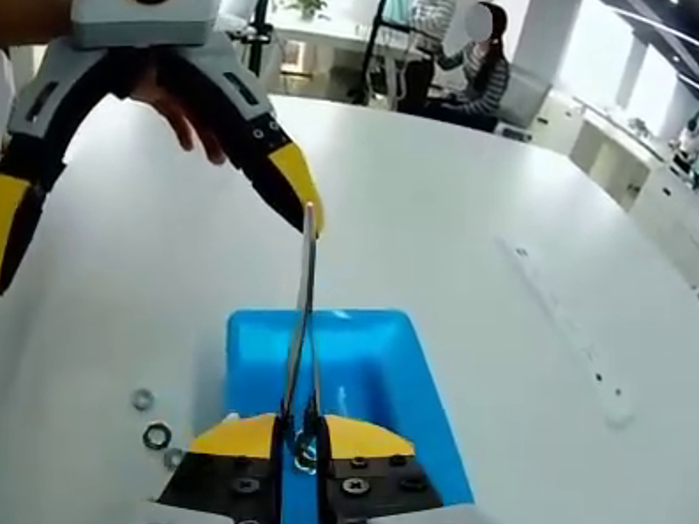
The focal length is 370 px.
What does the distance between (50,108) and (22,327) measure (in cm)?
19.6

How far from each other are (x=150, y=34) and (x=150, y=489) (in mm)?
250

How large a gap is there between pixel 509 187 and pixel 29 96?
681 millimetres

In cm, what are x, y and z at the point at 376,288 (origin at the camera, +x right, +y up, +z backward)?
(2.6, -2.5, -34.8)

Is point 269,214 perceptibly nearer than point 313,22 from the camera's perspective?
Yes

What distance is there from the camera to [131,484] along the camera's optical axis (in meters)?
0.163

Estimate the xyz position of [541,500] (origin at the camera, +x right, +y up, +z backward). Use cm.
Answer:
(15.2, -18.0, -21.4)

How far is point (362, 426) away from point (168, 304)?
224mm

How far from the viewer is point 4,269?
9.7 cm

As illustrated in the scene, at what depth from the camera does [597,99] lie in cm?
385.8

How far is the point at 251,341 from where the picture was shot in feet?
0.763

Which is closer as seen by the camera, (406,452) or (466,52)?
(406,452)

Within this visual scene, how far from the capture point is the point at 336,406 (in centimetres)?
24.3

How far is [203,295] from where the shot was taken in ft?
0.945

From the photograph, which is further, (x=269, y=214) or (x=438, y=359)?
(x=269, y=214)

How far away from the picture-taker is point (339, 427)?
0.104 meters

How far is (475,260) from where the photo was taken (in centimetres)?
42.6
